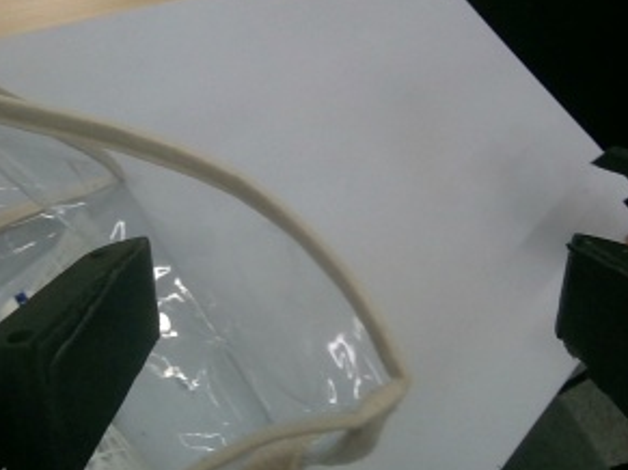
Which is further into the scene, point (503,296) or point (564,175)?
Answer: point (564,175)
Guess how far point (540,283) is from the lens.
Answer: 459 mm
Can you tell how far point (467,85) is from the camera?
Answer: 546 mm
How much distance separates the camera from point (320,335)?
Answer: 357 mm
Find the depth of point (160,266).
Answer: 335 mm
Now find how far point (467,85) is from point (160,266).
Answer: 409 mm
Please tell me the depth of point (383,199) as seen from the camera.
Answer: 432 mm
